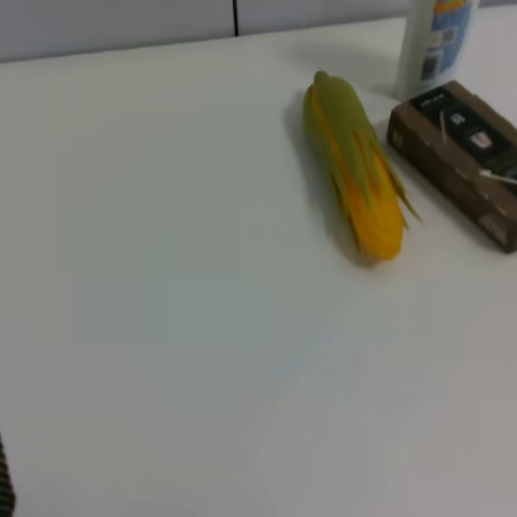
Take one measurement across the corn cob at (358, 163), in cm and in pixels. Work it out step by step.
Physical size ~ 5.1 cm
Edges: (328, 177), (383, 152)
Apparent size = sqrt((383 - 328)**2 + (177 - 152)**2) = 60 px
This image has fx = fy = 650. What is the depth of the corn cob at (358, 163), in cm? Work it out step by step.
Distance = focal length * physical size / apparent size = 650 * 5.1 / 60 = 55.2 cm
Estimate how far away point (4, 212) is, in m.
0.56
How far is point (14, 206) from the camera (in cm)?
55.9
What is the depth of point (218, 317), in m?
0.49
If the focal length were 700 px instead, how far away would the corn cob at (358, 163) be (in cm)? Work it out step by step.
Distance = focal length * physical size / apparent size = 700 * 5.1 / 60 = 59.5 cm
